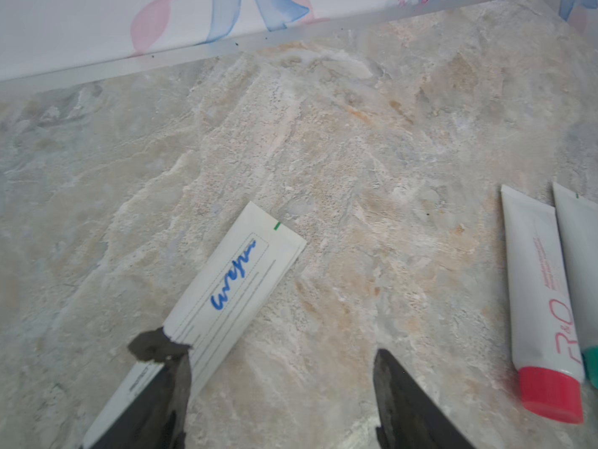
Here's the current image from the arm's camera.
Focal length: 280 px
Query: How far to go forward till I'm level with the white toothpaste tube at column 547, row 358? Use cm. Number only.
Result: 4.9
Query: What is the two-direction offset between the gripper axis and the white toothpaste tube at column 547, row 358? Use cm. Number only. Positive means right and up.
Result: 15.9, -7.1
